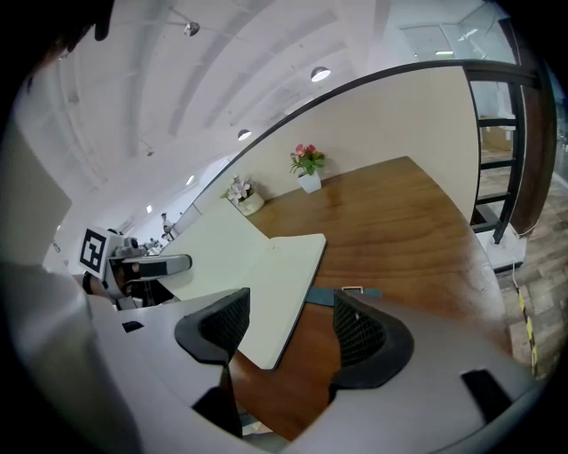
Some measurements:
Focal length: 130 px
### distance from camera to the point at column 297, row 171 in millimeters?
about 523 mm

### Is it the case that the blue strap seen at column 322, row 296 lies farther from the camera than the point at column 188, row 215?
no

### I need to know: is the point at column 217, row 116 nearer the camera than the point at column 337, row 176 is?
no

